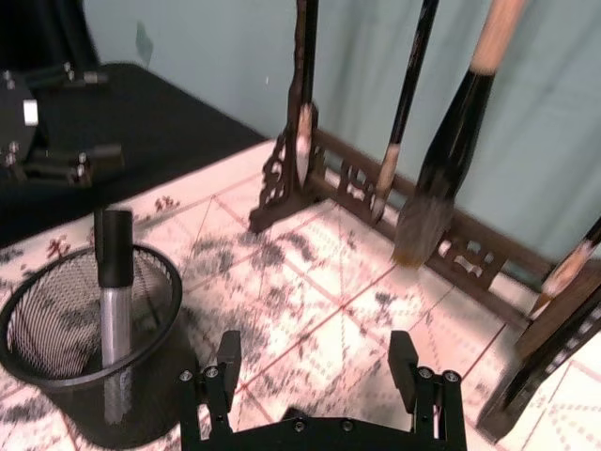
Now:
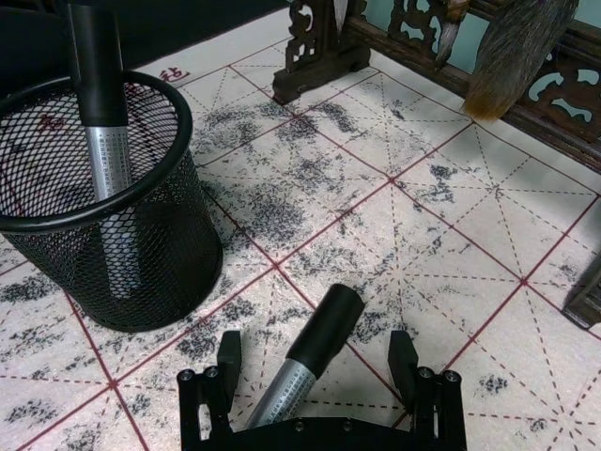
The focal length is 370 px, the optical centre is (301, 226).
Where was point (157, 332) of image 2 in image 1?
[141, 449]
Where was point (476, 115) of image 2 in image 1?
[402, 264]
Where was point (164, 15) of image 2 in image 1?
[162, 148]
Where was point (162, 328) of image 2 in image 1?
[146, 446]
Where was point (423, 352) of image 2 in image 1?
out of view
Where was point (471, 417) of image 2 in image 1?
out of view
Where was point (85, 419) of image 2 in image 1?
out of view
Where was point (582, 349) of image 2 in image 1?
out of view
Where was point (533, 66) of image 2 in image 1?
[433, 241]
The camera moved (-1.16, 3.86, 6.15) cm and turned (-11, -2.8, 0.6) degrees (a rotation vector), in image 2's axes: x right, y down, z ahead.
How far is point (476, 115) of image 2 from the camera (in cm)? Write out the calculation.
In image 1: (402, 264)
Lens distortion: small
With the camera's turn undone = (402, 264) rotated by (11, 2.8, -0.6) degrees = (422, 192)
Disparity in y = 192 - 115 = 77 px
Pixels from centre = 192 - 226 = -34 px
Depth = (focal length × move down - pixels from centre × move ahead) / disparity = (370 × 3.86 - (-34) × 6.15) / 77 = (1428.2 - (-209.1)) / 77 = 1637.3 / 77 = 21.3 cm
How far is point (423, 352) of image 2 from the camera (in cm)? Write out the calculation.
In image 1: out of view, so can't triangulate
Depth ≈ 18.5 cm
